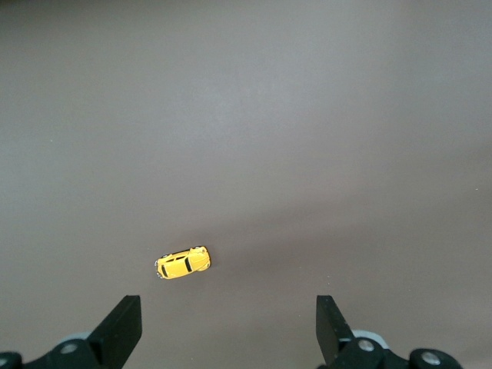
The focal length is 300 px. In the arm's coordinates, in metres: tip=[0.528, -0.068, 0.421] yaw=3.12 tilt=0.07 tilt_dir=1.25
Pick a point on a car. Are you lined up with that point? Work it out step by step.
Car: at (178, 264)
Going straight down, the gripper lands at: (248, 184)
Error right in the image ≈ -0.138 m
Error up in the image ≈ -0.151 m
Image right, in the arm's axes = (cos(yaw), sin(yaw)) = (cos(3.12), sin(3.12)) = (-1.000, 0.022)
Image up, in the arm's axes = (-sin(yaw), cos(yaw)) = (-0.022, -1.000)
Move = error right * image right + error up * image up = -0.138 * (-1.000, 0.022) + (-0.151) * (-0.022, -1.000) = (0.141, 0.148) m
Goal = tip + move = (0.528, -0.068) + (0.141, 0.148) = (0.669, 0.080) m
Length of the move = sqrt(0.141^2 + 0.148^2) = 0.204 m
Lined up (within 0.02 m)? 0.204 >= 0.02, so no
